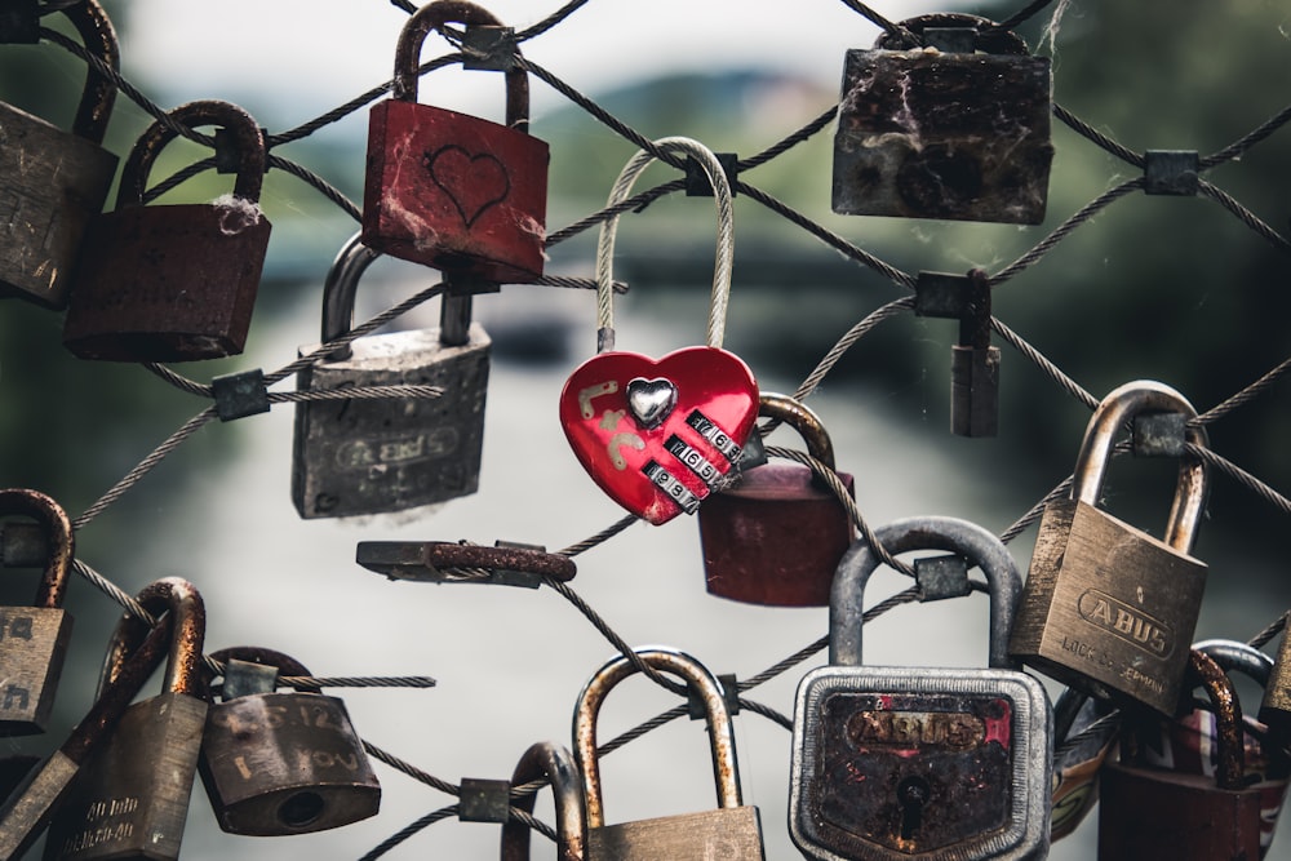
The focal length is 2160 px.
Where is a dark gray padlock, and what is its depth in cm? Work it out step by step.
Position in the image: (390, 427)
Endpoints: (367, 513), (377, 254)
Size in the image = √((377 - 367)² + (513 - 254)²) = 259 px
True size ≈ 6.1 cm
Depth = focal length × true size / size in the image = 2160 × 6.1 / 259 = 50.9 cm
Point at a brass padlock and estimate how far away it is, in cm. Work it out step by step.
Position in the image: (1117, 572)
Endpoints: (1099, 696), (1143, 381)
Size in the image = √((1143 - 1099)² + (696 - 381)²) = 318 px
True size ≈ 6.6 cm
Depth = focal length × true size / size in the image = 2160 × 6.6 / 318 = 44.8 cm
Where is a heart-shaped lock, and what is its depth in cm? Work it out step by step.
Position in the image: (661, 396)
Endpoints: (650, 520), (684, 141)
Size in the image = √((684 - 650)² + (520 - 141)²) = 381 px
True size ≈ 7.8 cm
Depth = focal length × true size / size in the image = 2160 × 7.8 / 381 = 44.2 cm
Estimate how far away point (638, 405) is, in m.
0.44
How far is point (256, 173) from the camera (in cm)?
47.6
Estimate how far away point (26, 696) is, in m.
0.45
